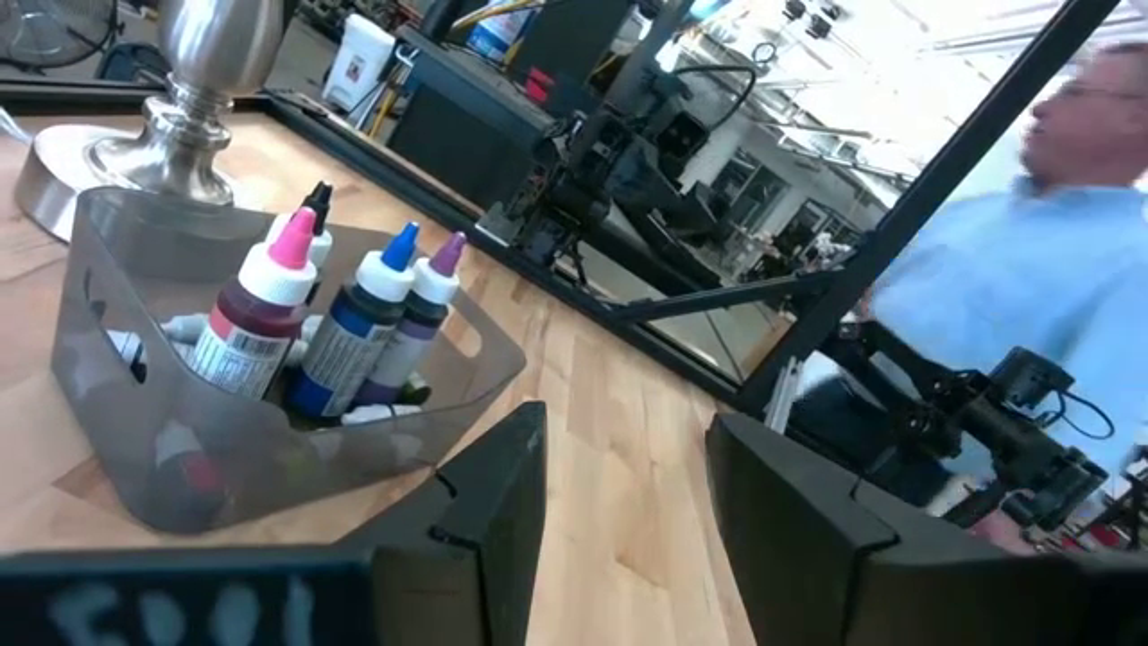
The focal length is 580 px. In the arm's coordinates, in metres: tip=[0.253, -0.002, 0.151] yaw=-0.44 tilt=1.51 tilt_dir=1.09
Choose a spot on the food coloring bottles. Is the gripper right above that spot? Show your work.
Food coloring bottles: pixel (350, 323)
Spot straight below the gripper: below the image
Offset right in the image: about -0.072 m
Offset up in the image: about 0.143 m
Image right, in the arm's axes = (cos(yaw), sin(yaw)) = (cos(-0.44), sin(-0.44)) = (0.905, -0.426)
Image up, in the arm's axes = (-sin(yaw), cos(yaw)) = (0.426, 0.905)
Move = offset right * image right + offset up * image up = -0.072 * (0.905, -0.426) + 0.143 * (0.426, 0.905) = (-0.004, 0.160) m
Target = tip + move = (0.253, -0.002) + (-0.004, 0.160) = (0.249, 0.158) m
Length of the move = sqrt((-0.004)^2 + 0.160^2) = 0.160 m
Lined up (within 0.02 m)? 0.160 >= 0.02, so no
